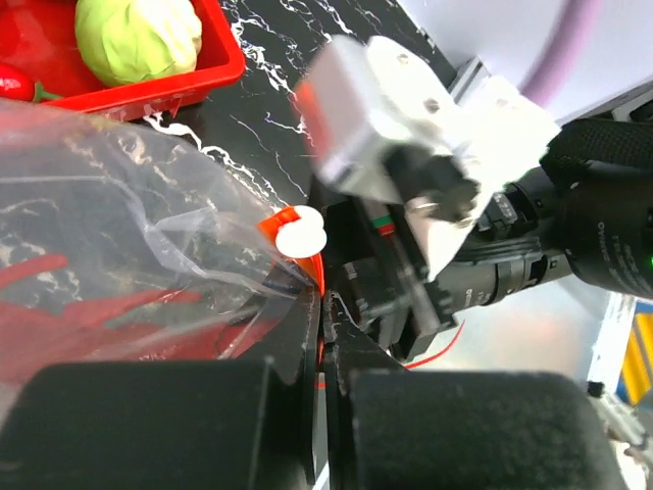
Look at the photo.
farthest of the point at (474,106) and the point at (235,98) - The point at (235,98)
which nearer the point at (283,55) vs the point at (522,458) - The point at (522,458)
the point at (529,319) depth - 621 mm
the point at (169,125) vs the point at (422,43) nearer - The point at (169,125)
